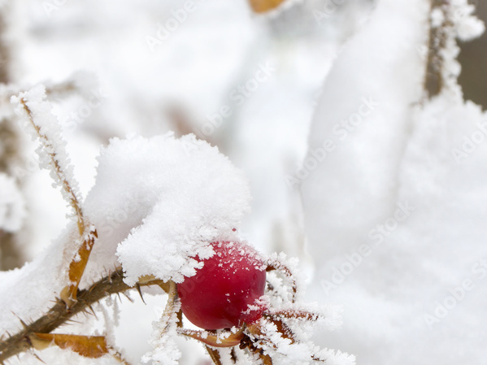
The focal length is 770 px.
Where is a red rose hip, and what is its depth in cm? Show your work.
Pixel: (224, 288)
Edges: (193, 323), (256, 252)
Size in the image = √((256 − 193)² + (323 − 252)²) = 95 px
True size ≈ 1.7 cm
Depth = focal length × true size / size in the image = 770 × 1.7 / 95 = 13.8 cm
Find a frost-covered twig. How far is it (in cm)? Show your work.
Pixel: (50, 145)
Edges: (28, 92), (83, 232)
Size in the image = √((83 − 28)² + (232 − 92)²) = 150 px
True size ≈ 2.6 cm
Depth = focal length × true size / size in the image = 770 × 2.6 / 150 = 13.3 cm
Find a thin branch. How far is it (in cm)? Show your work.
Pixel: (55, 165)
Edges: (21, 93), (83, 233)
Size in the image = √((83 − 21)² + (233 − 93)²) = 153 px
True size ≈ 2.7 cm
Depth = focal length × true size / size in the image = 770 × 2.7 / 153 = 13.6 cm
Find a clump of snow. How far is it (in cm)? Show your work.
Pixel: (162, 206)
Edges: (92, 253), (233, 167)
Size in the image = √((233 − 92)² + (253 − 167)²) = 165 px
True size ≈ 3.2 cm
Depth = focal length × true size / size in the image = 770 × 3.2 / 165 = 14.9 cm
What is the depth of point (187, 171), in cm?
15.0
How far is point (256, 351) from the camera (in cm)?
14.0
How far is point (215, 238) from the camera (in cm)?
14.4
